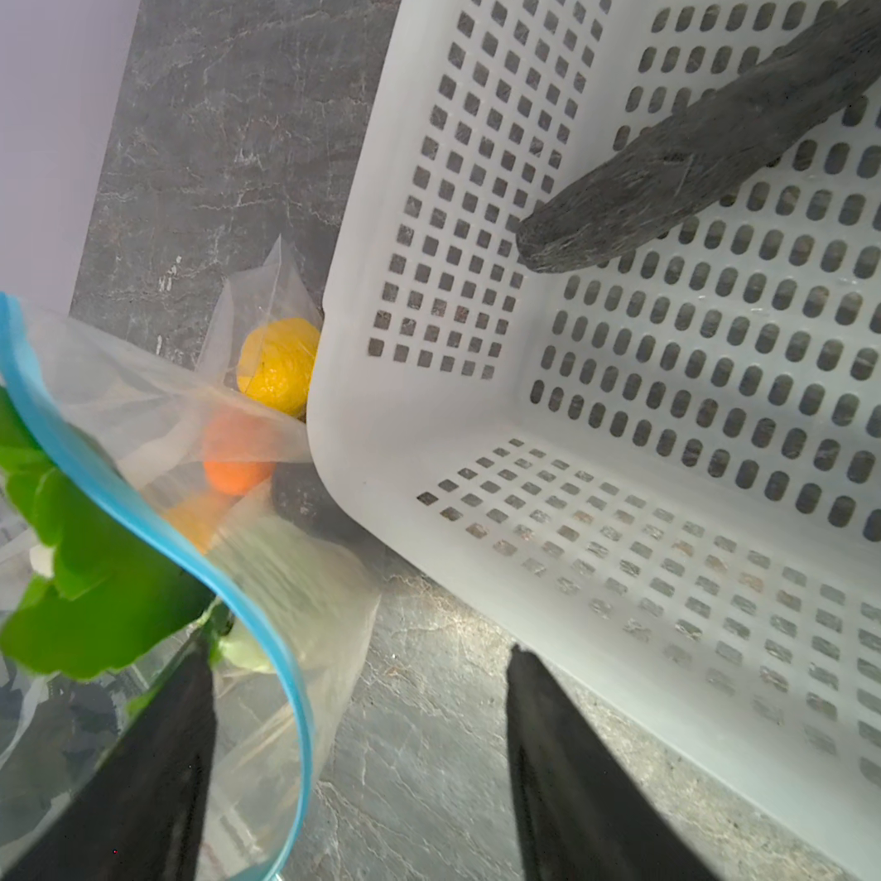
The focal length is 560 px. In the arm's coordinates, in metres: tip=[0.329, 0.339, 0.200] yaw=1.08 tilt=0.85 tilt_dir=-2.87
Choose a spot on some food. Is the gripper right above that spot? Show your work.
Food: pixel (689, 161)
Going straight down, the gripper lands at: (551, 565)
Offset right in the image ~ 0.038 m
Offset up in the image ~ 0.129 m
Image right, in the arm's axes = (cos(yaw), sin(yaw)) = (cos(1.08), sin(1.08)) = (0.471, 0.882)
Image up, in the arm's axes = (-sin(yaw), cos(yaw)) = (-0.882, 0.471)
Move = offset right * image right + offset up * image up = 0.038 * (0.471, 0.882) + 0.129 * (-0.882, 0.471) = (-0.096, 0.094) m
Target = tip + move = (0.329, 0.339) + (-0.096, 0.094) = (0.233, 0.433) m
Distance to move = sqrt((-0.096)**2 + 0.094**2) = 0.134 m
Lined up (within 0.02 m)? 0.134 >= 0.02, so no
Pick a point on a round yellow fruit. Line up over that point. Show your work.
Round yellow fruit: pixel (280, 348)
Going straight down, the gripper lands at: (551, 565)
Offset right in the image ~ -0.194 m
Offset up in the image ~ 0.088 m
Image right, in the arm's axes = (cos(yaw), sin(yaw)) = (cos(1.08), sin(1.08)) = (0.471, 0.882)
Image up, in the arm's axes = (-sin(yaw), cos(yaw)) = (-0.882, 0.471)
Move = offset right * image right + offset up * image up = -0.194 * (0.471, 0.882) + 0.088 * (-0.882, 0.471) = (-0.169, -0.130) m
Target = tip + move = (0.329, 0.339) + (-0.169, -0.130) = (0.160, 0.209) m
Distance to move = sqrt((-0.169)**2 + (-0.130)**2) = 0.213 m
Lined up already (within 0.02 m)? 0.213 >= 0.02, so no
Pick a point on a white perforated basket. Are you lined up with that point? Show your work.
White perforated basket: pixel (766, 458)
Going straight down, the gripper lands at: (551, 565)
Offset right in the image ~ 0.053 m
Offset up in the image ~ 0.028 m
Image right, in the arm's axes = (cos(yaw), sin(yaw)) = (cos(1.08), sin(1.08)) = (0.471, 0.882)
Image up, in the arm's axes = (-sin(yaw), cos(yaw)) = (-0.882, 0.471)
Move = offset right * image right + offset up * image up = 0.053 * (0.471, 0.882) + 0.028 * (-0.882, 0.471) = (0.000, 0.060) m
Target = tip + move = (0.329, 0.339) + (0.000, 0.060) = (0.329, 0.399) m
Distance to move = sqrt(0.000**2 + 0.060**2) = 0.060 m
Lined up (within 0.02 m)? 0.060 >= 0.02, so no
